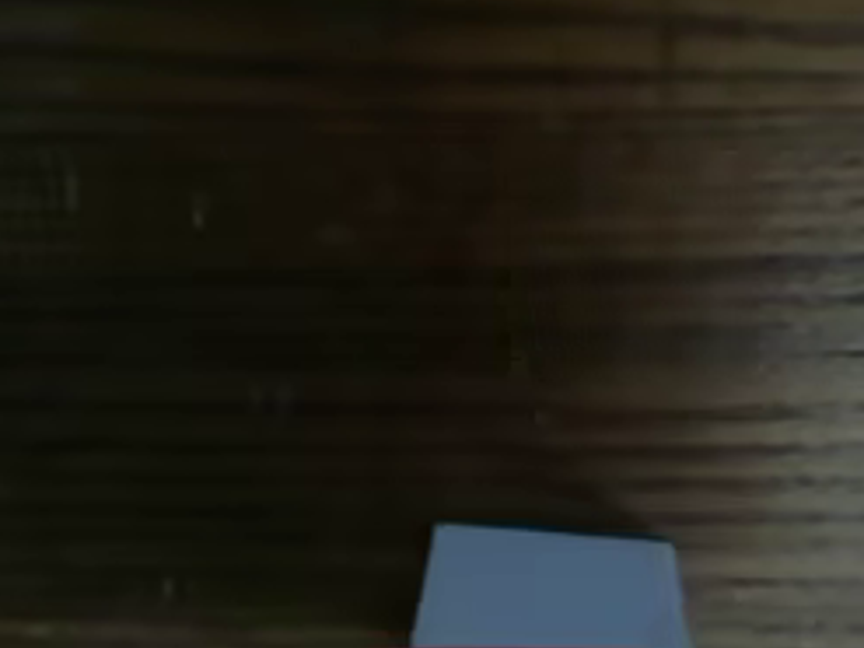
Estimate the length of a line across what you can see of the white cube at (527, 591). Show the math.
Real span: about 2.7 cm
Opposite edges: (424, 575), (683, 616)
Apparent span = sqrt((683 - 424)^2 + (616 - 575)^2) = 262 px
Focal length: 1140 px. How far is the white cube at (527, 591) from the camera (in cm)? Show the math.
Distance from the camera = focal length * real span / apparent span = 1140 * 2.7 / 262 = 11.7 cm
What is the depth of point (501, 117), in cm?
11.3
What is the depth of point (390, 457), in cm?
12.3
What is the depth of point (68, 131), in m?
0.12
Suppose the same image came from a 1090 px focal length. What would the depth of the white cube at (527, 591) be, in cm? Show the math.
Distance from the camera = focal length * real span / apparent span = 1090 * 2.7 / 262 = 11.2 cm
